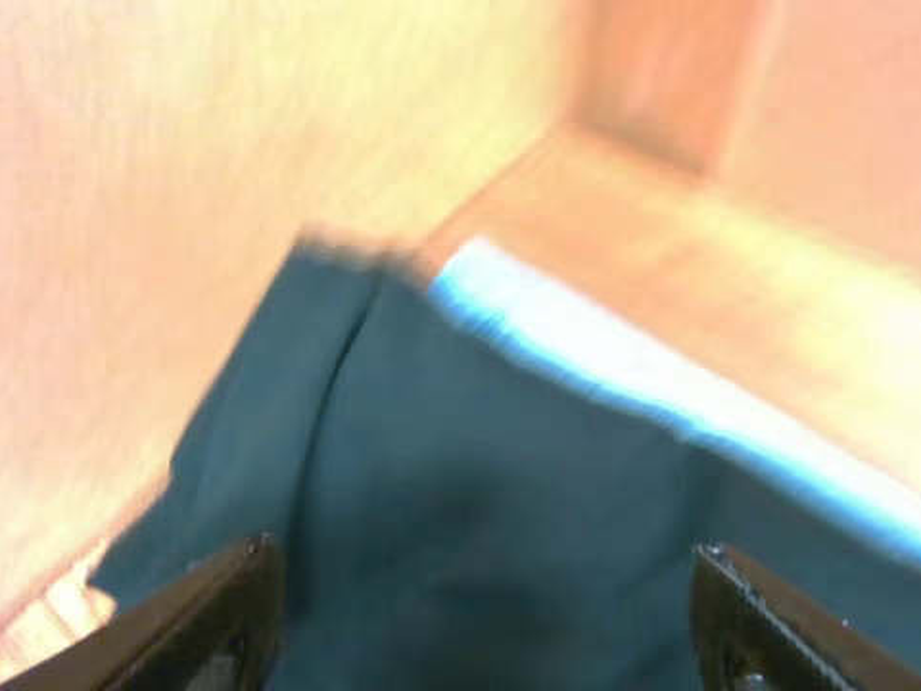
What advance is still needed to bring the fingertips level with the dark cloth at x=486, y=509 (cm)? Answer in JSON. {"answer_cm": 15.2}
